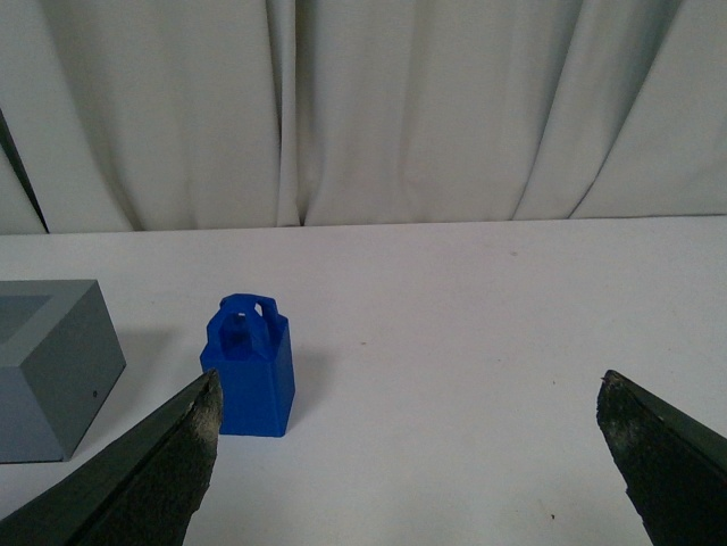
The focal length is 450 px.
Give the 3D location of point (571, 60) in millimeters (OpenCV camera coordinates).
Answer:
(225, -236, 486)

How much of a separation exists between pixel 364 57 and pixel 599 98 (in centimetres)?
28.2

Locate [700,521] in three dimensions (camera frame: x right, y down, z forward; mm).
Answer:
(55, 40, 73)

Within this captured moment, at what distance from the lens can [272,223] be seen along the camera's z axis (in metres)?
0.61

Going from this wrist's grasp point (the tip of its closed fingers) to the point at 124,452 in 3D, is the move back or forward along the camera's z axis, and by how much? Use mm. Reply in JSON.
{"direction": "back", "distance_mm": 29}

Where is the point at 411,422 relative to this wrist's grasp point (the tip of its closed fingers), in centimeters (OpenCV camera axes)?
(2.6, 8.0, 22.1)

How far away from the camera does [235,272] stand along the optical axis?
506 mm

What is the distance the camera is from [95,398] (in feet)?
1.05

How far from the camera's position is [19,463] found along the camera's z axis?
11.35 inches

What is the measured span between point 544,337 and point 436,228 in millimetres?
249

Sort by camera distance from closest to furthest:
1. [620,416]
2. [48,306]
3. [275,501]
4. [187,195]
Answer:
[620,416]
[275,501]
[48,306]
[187,195]

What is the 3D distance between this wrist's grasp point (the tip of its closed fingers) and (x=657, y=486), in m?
0.05

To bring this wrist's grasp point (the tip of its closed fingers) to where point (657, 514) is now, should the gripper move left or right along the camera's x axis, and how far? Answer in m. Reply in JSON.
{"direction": "right", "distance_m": 0.046}

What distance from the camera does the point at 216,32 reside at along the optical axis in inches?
17.99

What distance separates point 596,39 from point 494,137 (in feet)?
0.47

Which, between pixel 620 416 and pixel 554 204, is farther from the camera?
pixel 554 204

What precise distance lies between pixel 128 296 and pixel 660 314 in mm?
535

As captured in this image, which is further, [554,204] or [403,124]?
[554,204]

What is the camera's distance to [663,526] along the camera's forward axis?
8.1 cm

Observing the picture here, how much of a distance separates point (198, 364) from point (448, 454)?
8.34 inches

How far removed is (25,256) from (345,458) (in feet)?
1.61

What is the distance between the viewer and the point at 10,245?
571mm

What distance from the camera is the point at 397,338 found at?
15.96 inches

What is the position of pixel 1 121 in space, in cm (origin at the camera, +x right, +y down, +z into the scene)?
(-40.5, -17.6, 50.1)

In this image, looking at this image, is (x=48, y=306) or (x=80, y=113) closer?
(x=48, y=306)

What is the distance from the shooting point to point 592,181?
59.9 centimetres

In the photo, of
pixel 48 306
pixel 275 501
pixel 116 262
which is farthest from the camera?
pixel 116 262
